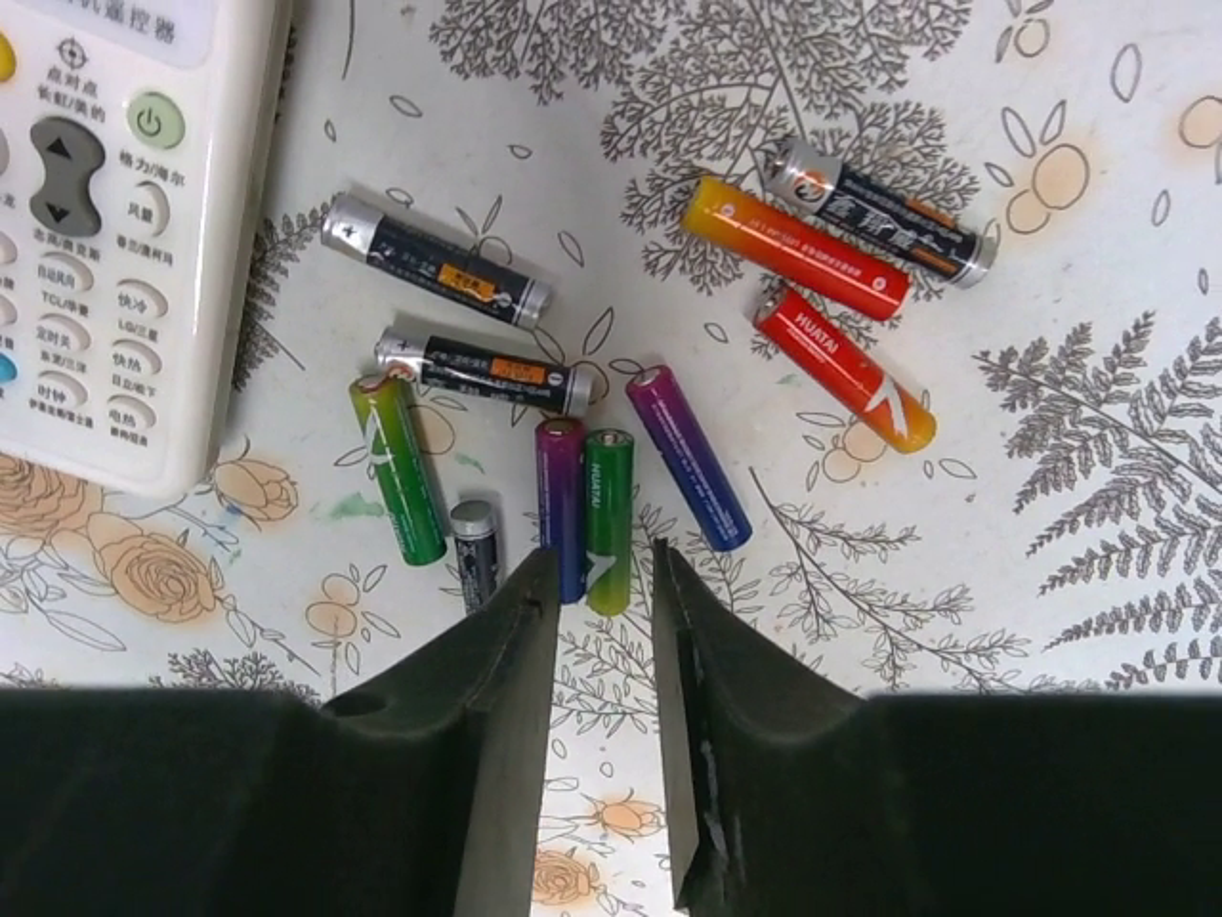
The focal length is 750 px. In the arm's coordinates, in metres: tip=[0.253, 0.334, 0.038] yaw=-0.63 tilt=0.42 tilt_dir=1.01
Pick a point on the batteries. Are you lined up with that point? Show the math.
Batteries: pixel (793, 245)
Where the gripper would land: (607, 527)
Offset right in the picture ≈ 0.033 m
Offset up in the picture ≈ 0.060 m
Picture right, in the arm's axes = (cos(yaw), sin(yaw)) = (cos(-0.63), sin(-0.63)) = (0.808, -0.589)
Picture up, in the arm's axes = (-sin(yaw), cos(yaw)) = (0.589, 0.808)
Move = offset right * picture right + offset up * picture up = 0.033 * (0.808, -0.589) + 0.060 * (0.589, 0.808) = (0.062, 0.029) m
Goal = tip + move = (0.253, 0.334) + (0.062, 0.029) = (0.315, 0.363) m
Distance to move = sqrt(0.062^2 + 0.029^2) = 0.068 m
Lined up (within 0.02 m)? 0.068 >= 0.02, so no
